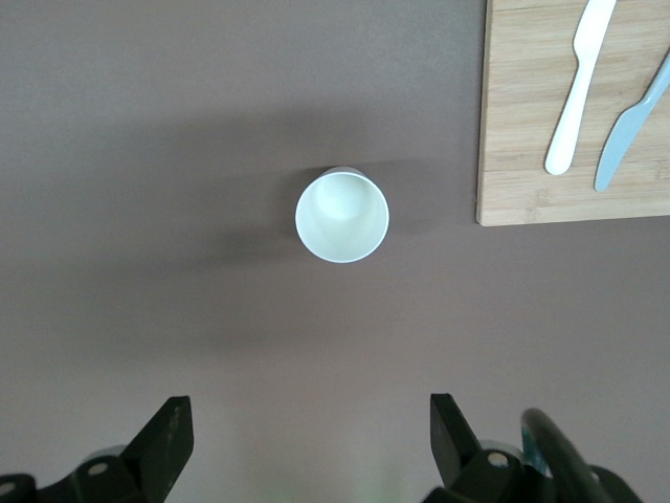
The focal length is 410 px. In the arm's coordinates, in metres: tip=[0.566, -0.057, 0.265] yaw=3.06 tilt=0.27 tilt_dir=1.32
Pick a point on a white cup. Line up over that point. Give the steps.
White cup: pixel (342, 209)
Where the gripper would land: (334, 221)
Offset right in the picture ≈ 0.007 m
Offset up in the picture ≈ 0.007 m
Picture right, in the arm's axes = (cos(yaw), sin(yaw)) = (cos(3.06), sin(3.06)) = (-0.997, 0.082)
Picture up, in the arm's axes = (-sin(yaw), cos(yaw)) = (-0.082, -0.997)
Move = offset right × picture right + offset up × picture up = 0.007 × (-0.997, 0.082) + 0.007 × (-0.082, -0.997) = (-0.008, -0.006) m
Target = tip + move = (0.566, -0.057) + (-0.008, -0.006) = (0.558, -0.063) m
Distance to move = √((-0.008)² + (-0.006)²) = 0.010 m
Lined up before the move (within 0.02 m)? 0.010 < 0.02, so yes
